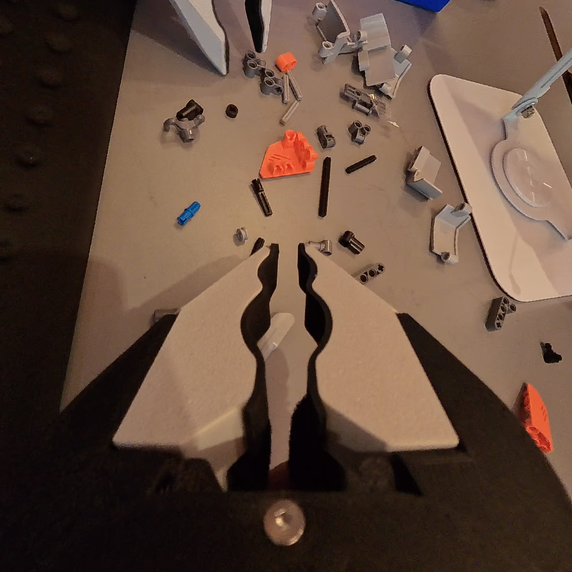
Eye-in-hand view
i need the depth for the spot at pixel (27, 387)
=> 12.9 cm
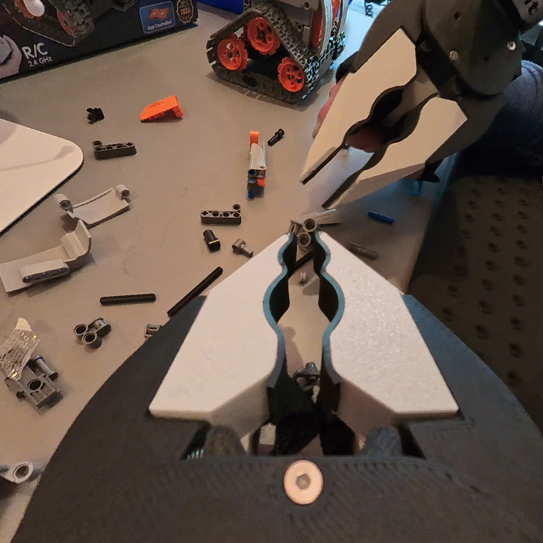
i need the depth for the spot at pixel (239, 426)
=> 7.0 cm
